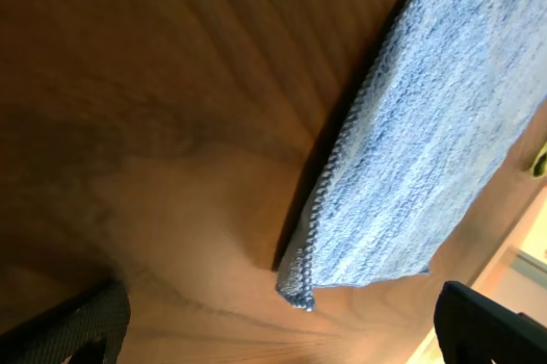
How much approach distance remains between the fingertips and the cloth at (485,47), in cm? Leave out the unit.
12.6
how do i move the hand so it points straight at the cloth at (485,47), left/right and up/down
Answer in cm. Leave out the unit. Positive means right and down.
(11.4, -5.6)
